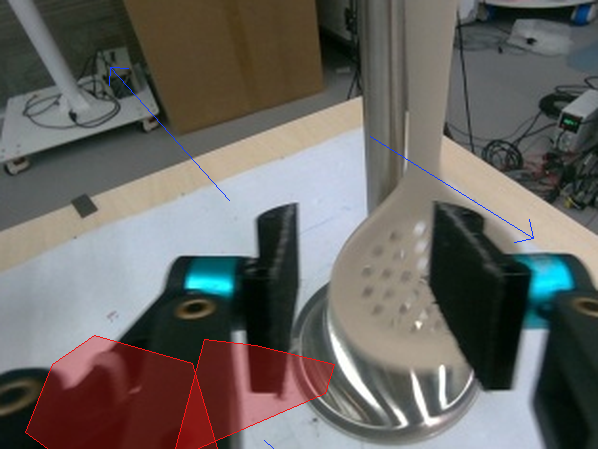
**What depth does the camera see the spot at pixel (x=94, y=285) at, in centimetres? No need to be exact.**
41 cm

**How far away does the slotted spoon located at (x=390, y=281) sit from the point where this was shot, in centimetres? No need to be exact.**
22 cm

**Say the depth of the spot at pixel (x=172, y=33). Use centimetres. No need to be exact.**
163 cm

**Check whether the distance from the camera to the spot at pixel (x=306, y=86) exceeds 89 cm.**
yes

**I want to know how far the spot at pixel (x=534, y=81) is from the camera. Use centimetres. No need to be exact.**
190 cm

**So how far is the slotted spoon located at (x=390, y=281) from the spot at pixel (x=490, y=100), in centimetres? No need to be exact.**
191 cm

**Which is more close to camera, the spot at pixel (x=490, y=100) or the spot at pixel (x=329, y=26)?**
the spot at pixel (x=490, y=100)

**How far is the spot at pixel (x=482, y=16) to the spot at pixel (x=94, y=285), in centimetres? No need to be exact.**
277 cm

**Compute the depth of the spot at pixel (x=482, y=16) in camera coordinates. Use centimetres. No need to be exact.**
245 cm

